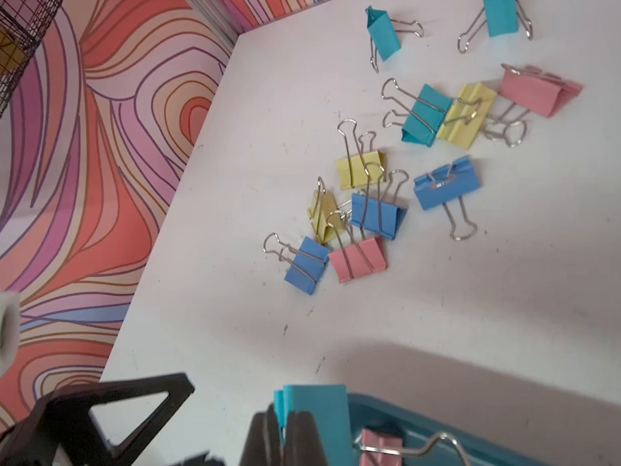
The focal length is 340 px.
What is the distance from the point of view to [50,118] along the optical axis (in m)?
0.498

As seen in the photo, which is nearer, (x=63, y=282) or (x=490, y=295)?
(x=490, y=295)

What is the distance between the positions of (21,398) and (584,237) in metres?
0.722

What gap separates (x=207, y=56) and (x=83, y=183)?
1.113ft

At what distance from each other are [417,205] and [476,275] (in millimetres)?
86

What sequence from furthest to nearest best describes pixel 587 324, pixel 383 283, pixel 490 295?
pixel 383 283 > pixel 490 295 > pixel 587 324

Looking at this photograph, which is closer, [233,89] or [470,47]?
[470,47]

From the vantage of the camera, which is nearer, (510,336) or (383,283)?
(510,336)

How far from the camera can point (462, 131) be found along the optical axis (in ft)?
1.089

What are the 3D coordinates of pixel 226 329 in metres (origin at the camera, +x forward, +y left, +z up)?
(0.427, 0.108, -0.114)

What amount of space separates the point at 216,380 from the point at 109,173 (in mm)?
383

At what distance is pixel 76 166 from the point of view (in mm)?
528

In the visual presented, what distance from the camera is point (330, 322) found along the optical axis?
354 mm

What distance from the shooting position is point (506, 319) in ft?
0.898

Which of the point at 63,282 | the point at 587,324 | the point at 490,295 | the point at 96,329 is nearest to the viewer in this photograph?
the point at 587,324

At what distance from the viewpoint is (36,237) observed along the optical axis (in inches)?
19.49

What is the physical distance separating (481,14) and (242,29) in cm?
49.5

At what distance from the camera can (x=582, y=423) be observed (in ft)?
0.759

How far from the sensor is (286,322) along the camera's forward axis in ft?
1.256

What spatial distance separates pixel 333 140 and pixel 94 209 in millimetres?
413

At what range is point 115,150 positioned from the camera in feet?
1.869

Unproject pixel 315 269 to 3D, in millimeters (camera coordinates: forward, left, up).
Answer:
(378, -4, -38)

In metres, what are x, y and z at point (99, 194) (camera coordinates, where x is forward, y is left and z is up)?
(0.556, 0.357, 0.061)
